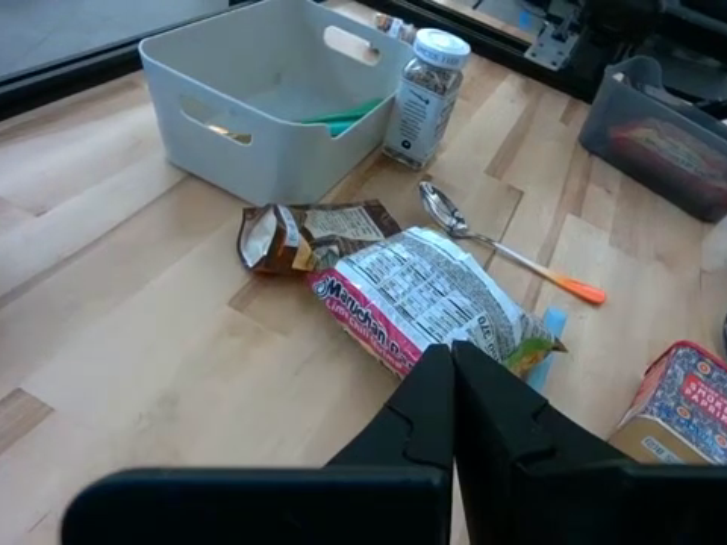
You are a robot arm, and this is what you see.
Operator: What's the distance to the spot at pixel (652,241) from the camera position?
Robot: 44.2 cm
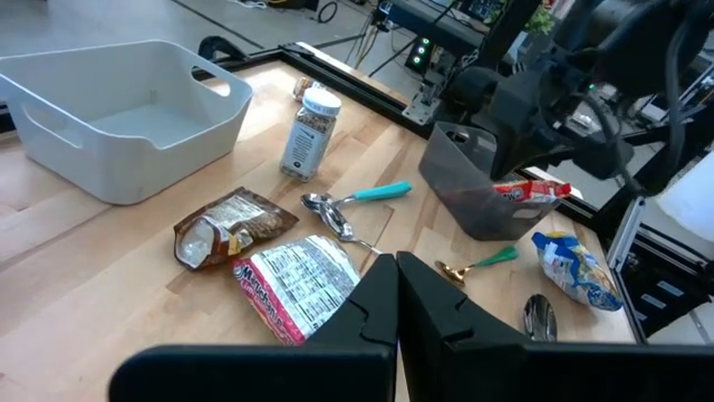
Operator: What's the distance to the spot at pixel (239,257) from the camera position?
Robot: 33.5 cm
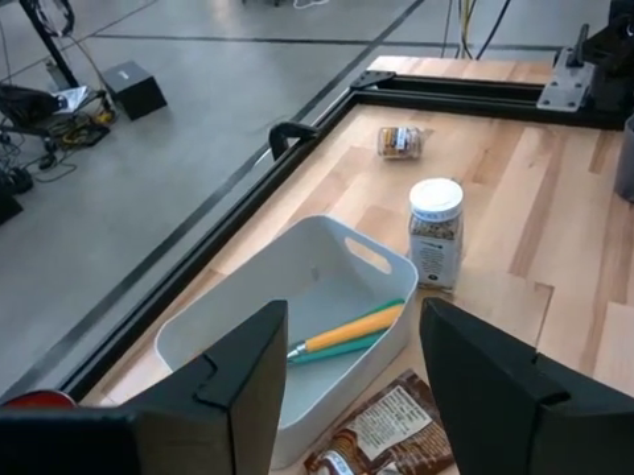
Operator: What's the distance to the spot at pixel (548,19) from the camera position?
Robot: 287.6 cm
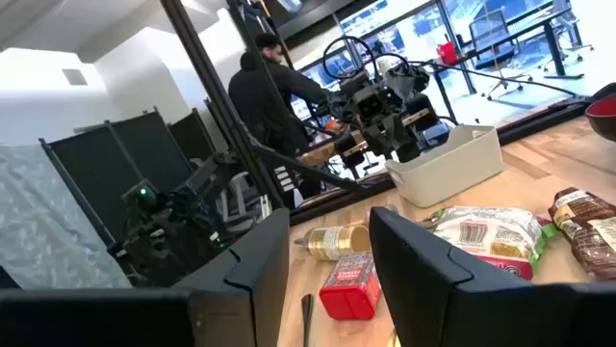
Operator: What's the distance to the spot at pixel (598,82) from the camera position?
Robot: 283.7 cm
